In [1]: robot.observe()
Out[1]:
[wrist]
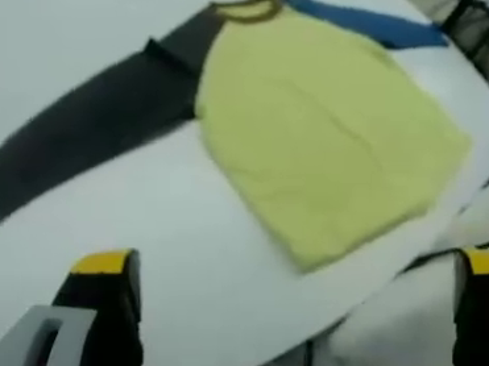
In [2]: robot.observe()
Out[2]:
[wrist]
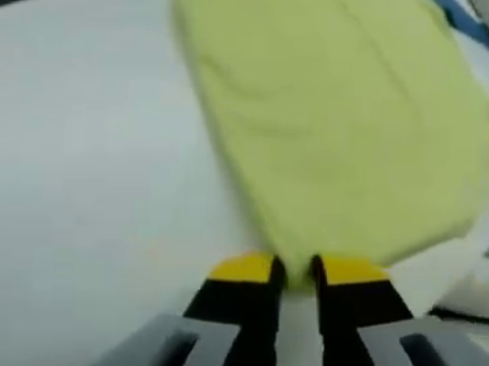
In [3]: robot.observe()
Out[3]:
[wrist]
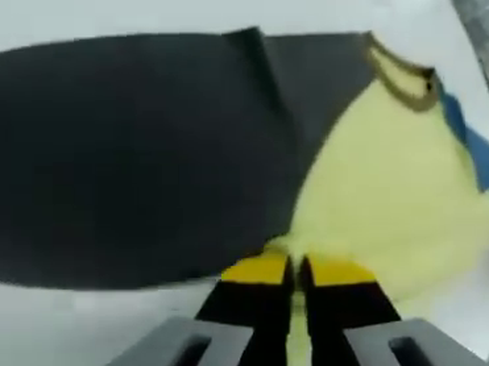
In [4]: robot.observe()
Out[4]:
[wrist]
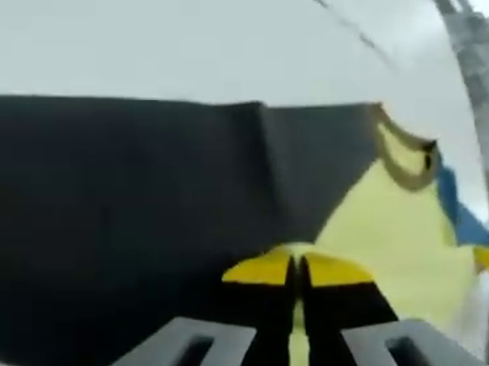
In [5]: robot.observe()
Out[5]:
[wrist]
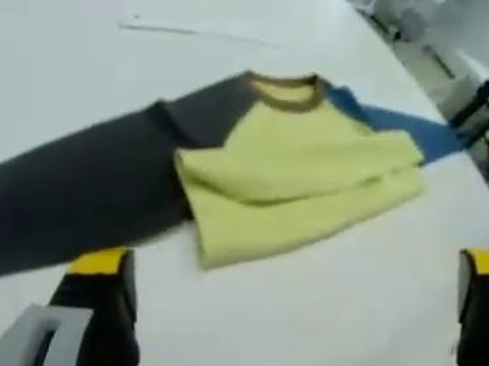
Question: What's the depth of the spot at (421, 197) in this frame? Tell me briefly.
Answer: 0.38 m.

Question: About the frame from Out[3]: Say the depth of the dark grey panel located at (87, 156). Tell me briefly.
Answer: Its depth is about 0.12 m.

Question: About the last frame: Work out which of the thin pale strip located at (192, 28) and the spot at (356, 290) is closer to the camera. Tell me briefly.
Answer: Going with the spot at (356, 290).

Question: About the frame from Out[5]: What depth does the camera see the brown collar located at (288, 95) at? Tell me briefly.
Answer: That's 0.39 m.

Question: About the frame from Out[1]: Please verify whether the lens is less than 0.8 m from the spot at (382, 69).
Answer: yes

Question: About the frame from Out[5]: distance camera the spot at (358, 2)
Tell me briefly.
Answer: Looks like 1.81 m.

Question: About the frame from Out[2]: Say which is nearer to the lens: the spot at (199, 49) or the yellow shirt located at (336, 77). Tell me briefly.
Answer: It's the spot at (199, 49).

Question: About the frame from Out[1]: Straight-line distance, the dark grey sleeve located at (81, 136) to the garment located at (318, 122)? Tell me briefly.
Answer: Straight line: 0.28 m.

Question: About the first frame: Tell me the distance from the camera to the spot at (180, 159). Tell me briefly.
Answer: Around 0.28 m.

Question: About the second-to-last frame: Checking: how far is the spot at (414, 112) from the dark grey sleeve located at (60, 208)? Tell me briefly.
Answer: I get 0.37 m.

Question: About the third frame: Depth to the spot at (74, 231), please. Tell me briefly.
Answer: Looks like 0.11 m.

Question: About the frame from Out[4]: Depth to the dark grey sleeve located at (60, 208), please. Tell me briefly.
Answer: That's 0.10 m.

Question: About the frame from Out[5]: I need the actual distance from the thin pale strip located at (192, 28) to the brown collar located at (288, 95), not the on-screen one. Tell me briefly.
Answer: Around 0.19 m.

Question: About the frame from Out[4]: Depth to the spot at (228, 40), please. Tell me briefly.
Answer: The depth is 0.16 m.

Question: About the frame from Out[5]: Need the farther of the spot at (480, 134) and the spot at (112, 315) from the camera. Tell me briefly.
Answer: I'd go with the spot at (480, 134).

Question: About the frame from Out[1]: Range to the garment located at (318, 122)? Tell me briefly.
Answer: Somewhere near 0.33 m.

